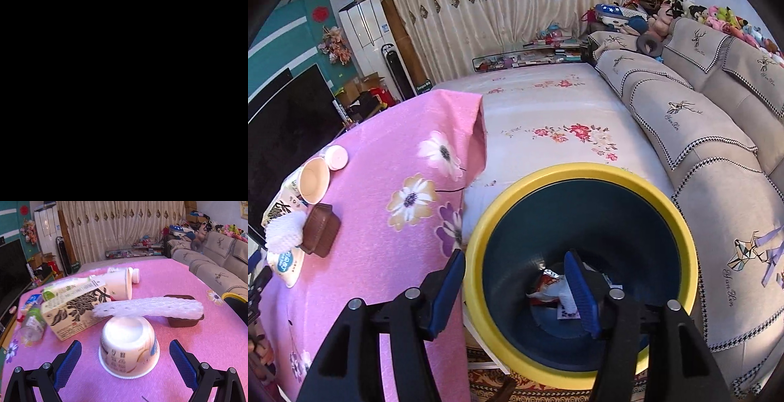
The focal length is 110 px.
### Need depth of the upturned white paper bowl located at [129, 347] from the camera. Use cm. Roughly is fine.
11

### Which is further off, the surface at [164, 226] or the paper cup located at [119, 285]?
surface at [164, 226]

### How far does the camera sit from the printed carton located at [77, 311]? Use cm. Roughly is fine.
17

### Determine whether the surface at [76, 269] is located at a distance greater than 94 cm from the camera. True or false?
True.

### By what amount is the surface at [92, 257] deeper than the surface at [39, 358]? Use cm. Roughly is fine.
246

